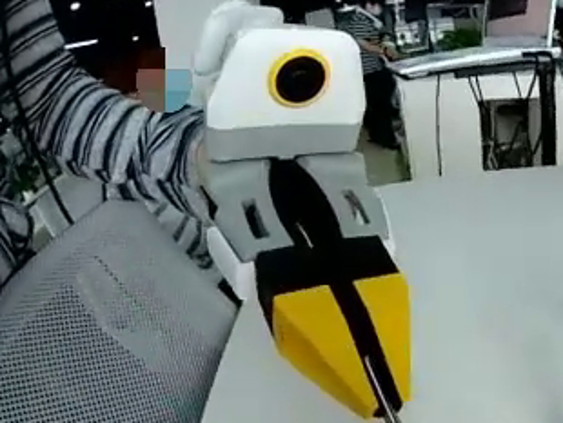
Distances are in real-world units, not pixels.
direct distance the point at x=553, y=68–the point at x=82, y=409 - 87.4cm.
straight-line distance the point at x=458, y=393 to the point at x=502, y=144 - 265.3cm.
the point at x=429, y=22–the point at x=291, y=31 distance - 472.4cm.
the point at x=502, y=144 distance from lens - 236.3cm.
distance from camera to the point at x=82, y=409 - 21.6cm.
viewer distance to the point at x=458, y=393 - 19.4cm.
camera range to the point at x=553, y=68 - 59.7cm.
